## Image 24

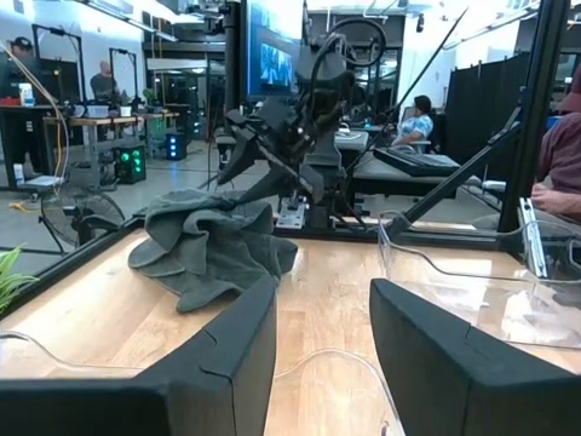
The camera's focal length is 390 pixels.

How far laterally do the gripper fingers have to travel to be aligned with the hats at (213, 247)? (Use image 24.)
left 10.2 cm
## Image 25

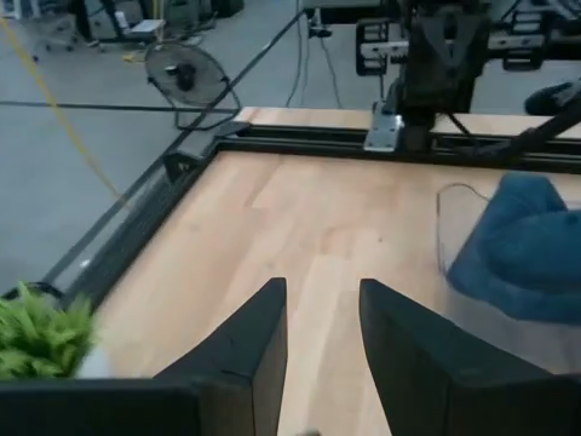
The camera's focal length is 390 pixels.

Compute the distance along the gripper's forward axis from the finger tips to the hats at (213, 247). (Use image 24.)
about 38.5 cm
